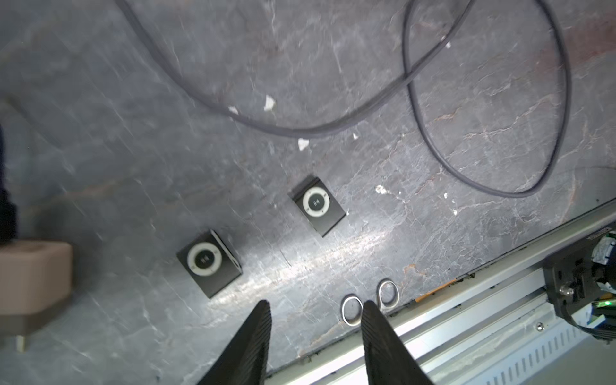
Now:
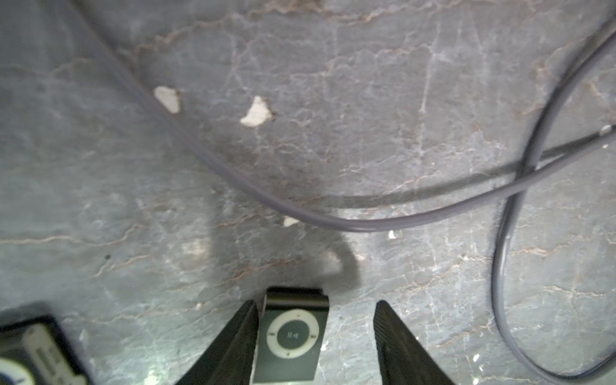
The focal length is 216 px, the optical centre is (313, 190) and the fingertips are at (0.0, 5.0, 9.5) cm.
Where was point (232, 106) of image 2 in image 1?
[258, 104]
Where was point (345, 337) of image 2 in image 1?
[357, 203]
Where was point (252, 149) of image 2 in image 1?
[273, 119]
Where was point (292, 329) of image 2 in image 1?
[315, 199]
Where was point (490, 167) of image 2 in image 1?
[389, 82]
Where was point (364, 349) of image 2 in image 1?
[371, 208]
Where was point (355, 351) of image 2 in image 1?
[367, 210]
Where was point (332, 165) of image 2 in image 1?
[310, 113]
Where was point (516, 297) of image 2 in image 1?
[449, 148]
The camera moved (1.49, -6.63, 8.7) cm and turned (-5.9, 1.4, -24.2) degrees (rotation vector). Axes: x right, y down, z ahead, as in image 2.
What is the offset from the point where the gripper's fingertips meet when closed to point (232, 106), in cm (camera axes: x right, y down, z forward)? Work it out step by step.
In image 1: (258, 104)
Lens distortion: small
With the camera's turn undone = (258, 104) rotated by (5.9, -1.4, 24.2) degrees = (297, 60)
Parallax in x = 297 - 232 = 65 px
Pixels from centre = 297 - 313 = -16 px
Depth = (focal length * move right - pixels from centre * move ahead) / parallax = (216 * 1.49 - (-16) * 8.7) / 65 = (321.84 - (-139.2)) / 65 = 461.04 / 65 = 7.1 cm
Right of the camera ≈ -2.7 cm
Down from the camera ≈ -2.6 cm
From the fingertips = (right, down, depth) - fingertips = (-2.7, -2.6, 7.1) - (0.0, 5.0, 9.5) = (-2.7, -7.6, -2.4) cm
Would the fingertips close on that exact spot? no
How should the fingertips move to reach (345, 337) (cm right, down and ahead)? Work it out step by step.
In image 1: (357, 203)
Lens distortion: small
With the camera's turn undone = (357, 203) rotated by (5.9, -1.4, 24.2) degrees = (347, 197)
Parallax in y = 197 - 337 = -140 px
Pixels from centre = 197 - 190 = 7 px
Depth = (focal length * move down - pixels from centre * move ahead) / parallax = (216 * (-6.63) - 7 * 8.7) / (-140) = (-1432.08 - 60.9) / (-140) = -1492.98 / (-140) = 10.7 cm
Right of the camera ≈ 1.6 cm
Down from the camera ≈ 6.9 cm
From the fingertips = (right, down, depth) - fingertips = (1.6, 6.9, 10.7) - (0.0, 5.0, 9.5) = (1.6, 1.9, 1.2) cm
Would the fingertips close on that exact spot? no
